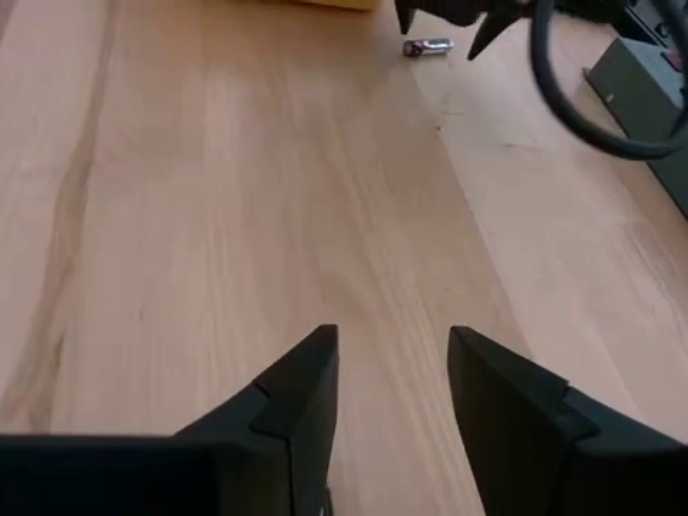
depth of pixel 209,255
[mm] 192
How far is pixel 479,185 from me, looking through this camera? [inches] 10.7
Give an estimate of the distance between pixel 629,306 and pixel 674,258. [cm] 6.9
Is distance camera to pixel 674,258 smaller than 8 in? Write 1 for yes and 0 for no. 0
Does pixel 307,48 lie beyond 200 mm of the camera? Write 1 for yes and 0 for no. 1
